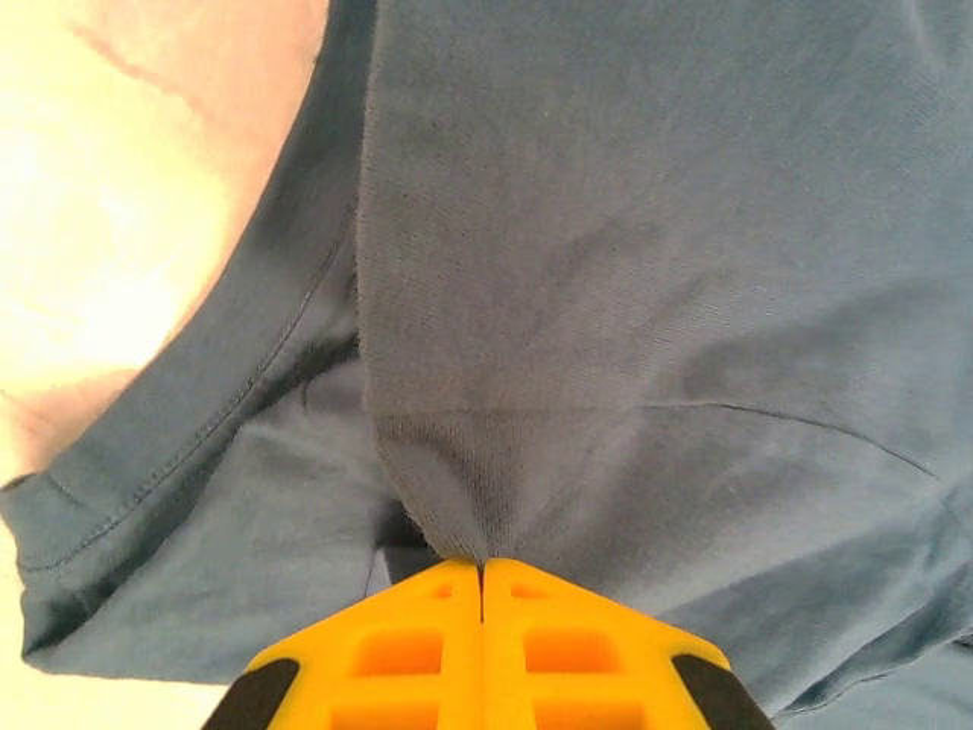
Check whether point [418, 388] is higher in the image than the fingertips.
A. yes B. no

A.

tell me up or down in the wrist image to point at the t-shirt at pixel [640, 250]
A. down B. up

B.

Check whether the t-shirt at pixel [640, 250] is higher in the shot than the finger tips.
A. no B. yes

B.

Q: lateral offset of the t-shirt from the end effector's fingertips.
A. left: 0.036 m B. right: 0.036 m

B.

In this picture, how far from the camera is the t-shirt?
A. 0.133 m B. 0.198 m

A.

